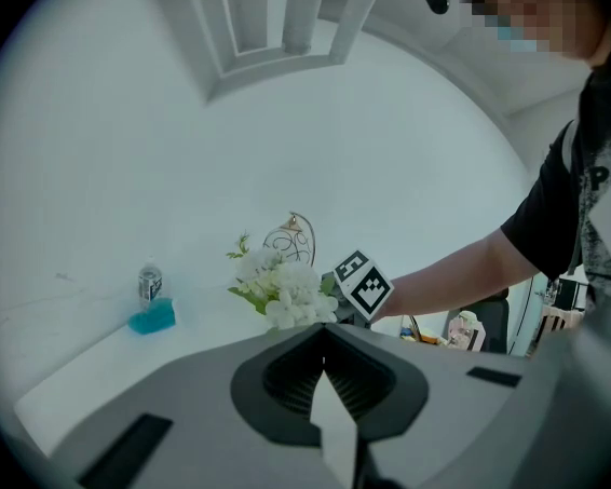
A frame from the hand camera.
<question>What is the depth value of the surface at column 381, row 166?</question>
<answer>approximately 58.4 centimetres</answer>
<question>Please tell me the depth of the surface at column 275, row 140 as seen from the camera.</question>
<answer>approximately 53.8 centimetres</answer>
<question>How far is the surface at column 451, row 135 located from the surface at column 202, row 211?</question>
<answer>approximately 131.2 centimetres</answer>
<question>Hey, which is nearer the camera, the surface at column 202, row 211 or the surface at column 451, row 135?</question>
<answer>the surface at column 202, row 211</answer>
